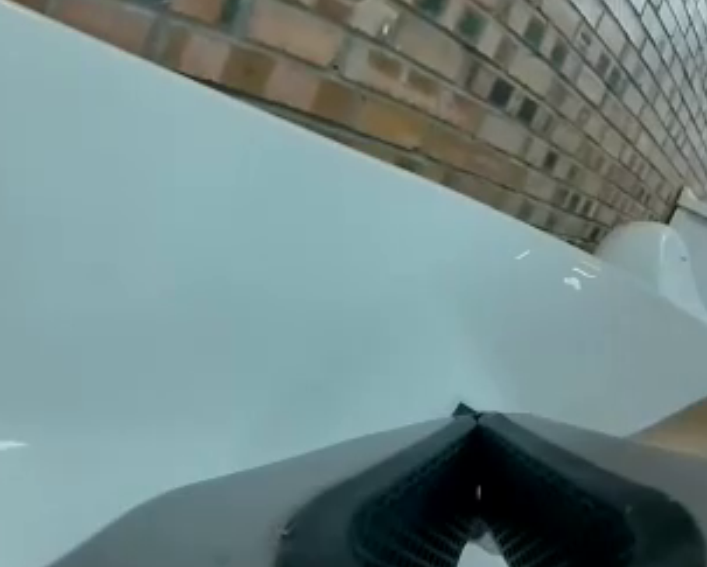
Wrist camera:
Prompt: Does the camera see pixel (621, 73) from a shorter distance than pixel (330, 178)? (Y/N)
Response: N

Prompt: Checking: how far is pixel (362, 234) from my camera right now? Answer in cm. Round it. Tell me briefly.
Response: Around 44 centimetres.

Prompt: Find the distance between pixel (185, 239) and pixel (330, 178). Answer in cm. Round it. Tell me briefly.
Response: roughly 17 centimetres

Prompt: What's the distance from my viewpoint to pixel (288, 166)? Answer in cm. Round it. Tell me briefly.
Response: That's 38 centimetres.

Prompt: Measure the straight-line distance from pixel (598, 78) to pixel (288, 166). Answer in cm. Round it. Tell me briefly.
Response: 63 centimetres

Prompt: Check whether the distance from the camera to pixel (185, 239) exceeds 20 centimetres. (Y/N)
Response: Y

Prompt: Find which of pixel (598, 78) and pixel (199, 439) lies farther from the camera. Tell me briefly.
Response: I think pixel (598, 78).

